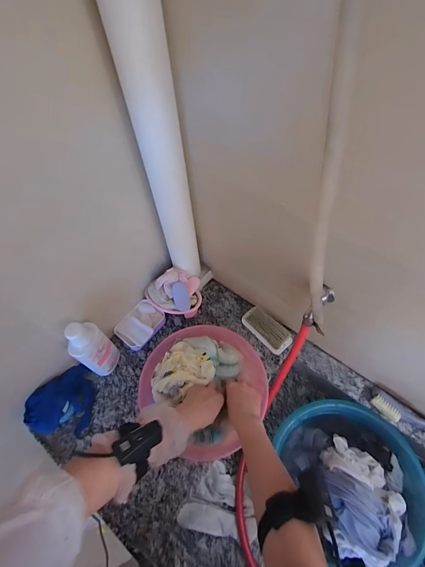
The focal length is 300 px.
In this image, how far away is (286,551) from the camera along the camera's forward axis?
0.37 metres

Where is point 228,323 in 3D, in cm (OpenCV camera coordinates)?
(4.6, 11.3, 83.2)

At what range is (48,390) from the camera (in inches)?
25.99

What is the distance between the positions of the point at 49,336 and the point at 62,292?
0.10m

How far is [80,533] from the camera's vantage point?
1.125 ft

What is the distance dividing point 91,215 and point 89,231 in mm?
36

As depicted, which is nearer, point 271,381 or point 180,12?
point 180,12

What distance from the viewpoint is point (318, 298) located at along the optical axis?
45.4cm

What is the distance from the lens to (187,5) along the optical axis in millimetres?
373

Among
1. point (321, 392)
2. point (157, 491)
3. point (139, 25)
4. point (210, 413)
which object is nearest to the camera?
point (139, 25)

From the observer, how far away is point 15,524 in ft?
0.99

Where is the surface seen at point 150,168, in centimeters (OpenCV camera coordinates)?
(-11.3, -21.0, 53.8)

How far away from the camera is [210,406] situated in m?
0.58

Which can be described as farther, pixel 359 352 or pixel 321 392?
pixel 321 392

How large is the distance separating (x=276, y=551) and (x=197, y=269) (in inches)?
23.83

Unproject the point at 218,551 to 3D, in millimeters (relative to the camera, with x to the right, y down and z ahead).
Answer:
(15, 643, 708)

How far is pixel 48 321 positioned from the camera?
61.7 centimetres

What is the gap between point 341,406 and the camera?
758 millimetres

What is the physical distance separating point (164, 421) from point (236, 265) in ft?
1.37

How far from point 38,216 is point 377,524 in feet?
2.80

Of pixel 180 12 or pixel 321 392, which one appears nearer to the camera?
pixel 180 12

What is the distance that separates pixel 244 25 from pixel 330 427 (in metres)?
0.84

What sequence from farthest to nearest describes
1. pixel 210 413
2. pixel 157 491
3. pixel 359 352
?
1. pixel 359 352
2. pixel 157 491
3. pixel 210 413
